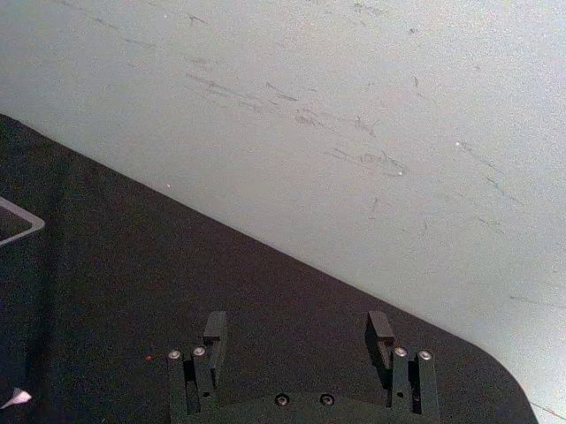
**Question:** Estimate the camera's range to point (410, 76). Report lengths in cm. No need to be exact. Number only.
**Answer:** 35

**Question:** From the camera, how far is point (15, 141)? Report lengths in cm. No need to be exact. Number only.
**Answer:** 45

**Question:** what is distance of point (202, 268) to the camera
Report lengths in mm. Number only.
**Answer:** 364

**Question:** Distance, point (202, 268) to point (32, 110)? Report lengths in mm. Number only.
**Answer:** 362

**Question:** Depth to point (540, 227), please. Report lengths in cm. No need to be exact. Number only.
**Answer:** 36

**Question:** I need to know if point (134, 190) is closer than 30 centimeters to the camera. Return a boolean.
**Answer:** false

